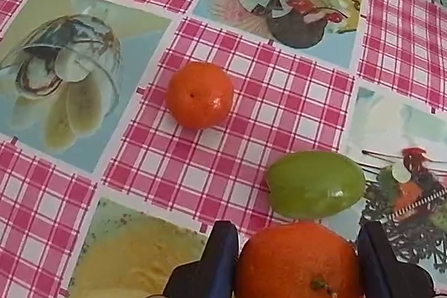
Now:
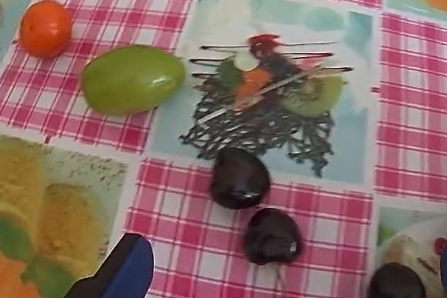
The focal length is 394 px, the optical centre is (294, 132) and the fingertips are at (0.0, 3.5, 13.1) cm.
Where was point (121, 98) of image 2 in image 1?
[316, 208]
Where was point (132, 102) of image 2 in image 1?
[323, 211]
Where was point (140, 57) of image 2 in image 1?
[337, 166]
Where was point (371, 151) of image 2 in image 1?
out of view
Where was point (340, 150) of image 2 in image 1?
out of view
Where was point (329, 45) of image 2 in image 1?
out of view
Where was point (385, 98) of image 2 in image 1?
out of view
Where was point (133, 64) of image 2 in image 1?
[333, 174]
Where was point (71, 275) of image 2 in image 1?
out of view
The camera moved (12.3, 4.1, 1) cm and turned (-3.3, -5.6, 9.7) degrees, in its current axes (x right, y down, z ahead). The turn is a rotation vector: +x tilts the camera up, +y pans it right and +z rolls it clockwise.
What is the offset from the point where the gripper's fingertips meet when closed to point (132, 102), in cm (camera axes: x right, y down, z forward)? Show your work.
Same point in image 1: (323, 211)
Lens distortion: significant, but it mostly cancels in the depth
Corrected for the turn = (323, 211) rotated by (3.3, 5.6, -9.7) degrees = (373, 179)
Parallax in x = 373 - 132 = 241 px
Pixels from centre = 373 - 294 = 79 px
Depth = (focal length * move right - pixels from centre * move ahead) / parallax = (394 * 12.3 - 79 * 1) / 241 = (4846.2 - 79) / 241 = 4767.2 / 241 = 19.8 cm
Right of the camera ≈ -8.7 cm
Down from the camera ≈ -1.6 cm
From the fingertips = (right, down, depth) - fingertips = (-8.7, -1.6, 19.8) - (0.0, 3.5, 13.1) = (-8.7, -5.1, 6.7) cm
Would the fingertips close on that exact spot? no
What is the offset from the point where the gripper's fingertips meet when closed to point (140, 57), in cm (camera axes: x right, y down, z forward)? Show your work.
Same point in image 1: (337, 166)
Lens distortion: significant, but it mostly cancels in the depth
Corrected for the turn = (337, 166) rotated by (3.3, 5.6, -9.7) degrees = (379, 133)
Parallax in x = 379 - 140 = 239 px
Pixels from centre = 379 - 294 = 85 px
Depth = (focal length * move right - pixels from centre * move ahead) / parallax = (394 * 12.3 - 85 * 1) / 239 = (4846.2 - 85) / 239 = 4761.2 / 239 = 19.9 cm
Right of the camera ≈ -8.4 cm
Down from the camera ≈ -4.1 cm
From the fingertips = (right, down, depth) - fingertips = (-8.4, -4.1, 19.9) - (0.0, 3.5, 13.1) = (-8.4, -7.6, 6.8) cm
Would the fingertips close on that exact spot? no
